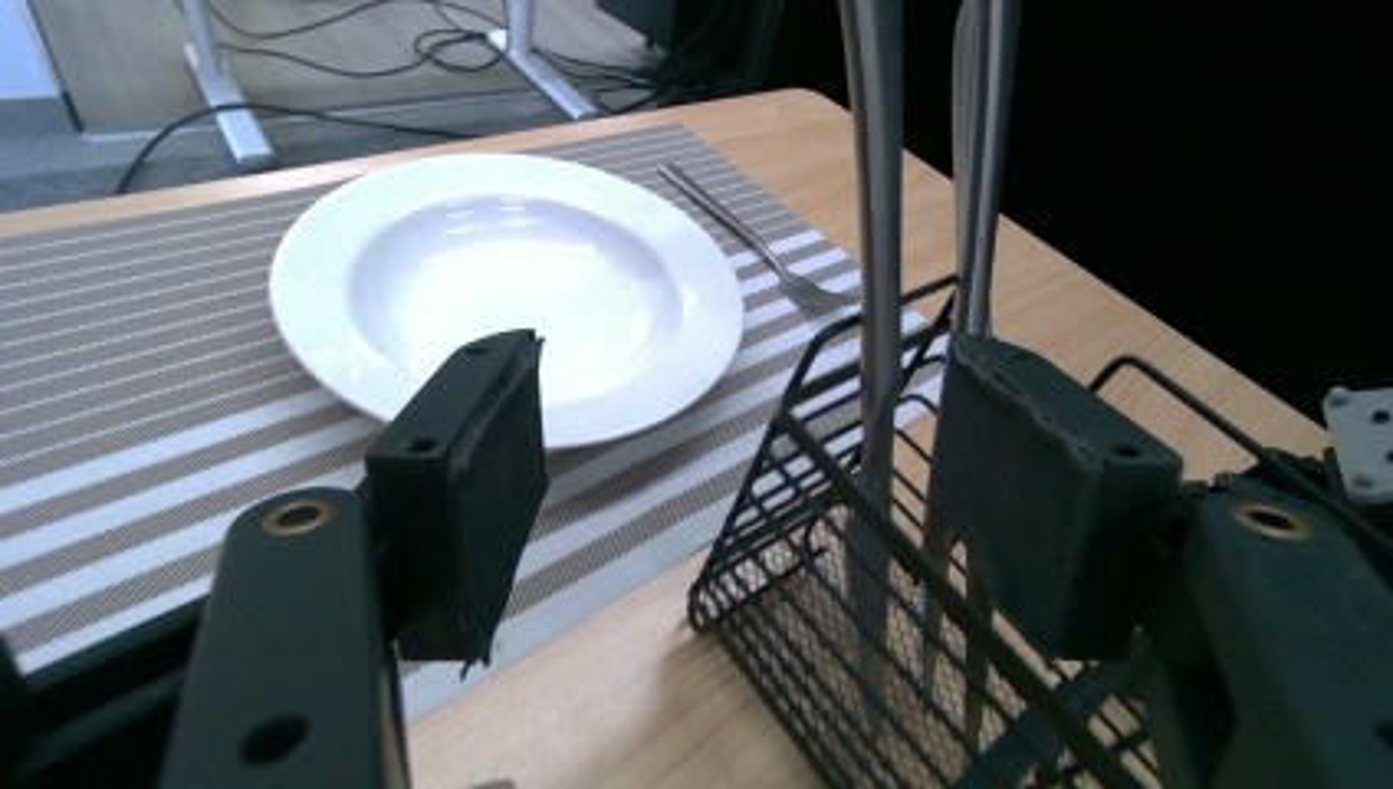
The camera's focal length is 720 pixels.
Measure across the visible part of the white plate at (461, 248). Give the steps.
Physical span ≈ 20.6 cm
Opposite edges: (276, 259), (740, 332)
Span in the image = sqrt((740 - 276)^2 + (332 - 259)^2) = 470 px
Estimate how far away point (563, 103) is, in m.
1.875
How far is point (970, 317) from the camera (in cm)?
18.4
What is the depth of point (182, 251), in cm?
34.6
